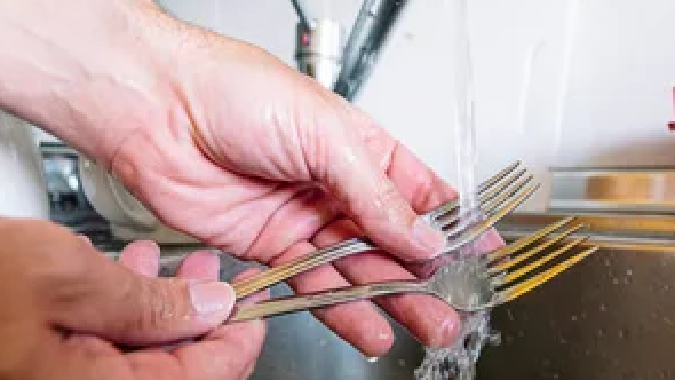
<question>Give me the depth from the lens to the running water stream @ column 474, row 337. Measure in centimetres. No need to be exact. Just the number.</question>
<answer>33</answer>
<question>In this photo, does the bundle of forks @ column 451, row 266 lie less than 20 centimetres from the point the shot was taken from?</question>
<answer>No</answer>
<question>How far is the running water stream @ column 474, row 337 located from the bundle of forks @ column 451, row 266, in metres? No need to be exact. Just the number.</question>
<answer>0.06</answer>
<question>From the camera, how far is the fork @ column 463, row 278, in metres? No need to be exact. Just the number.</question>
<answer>0.29</answer>
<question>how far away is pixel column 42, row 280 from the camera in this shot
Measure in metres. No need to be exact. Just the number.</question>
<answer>0.16</answer>
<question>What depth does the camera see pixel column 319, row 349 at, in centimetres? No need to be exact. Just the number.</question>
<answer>41</answer>
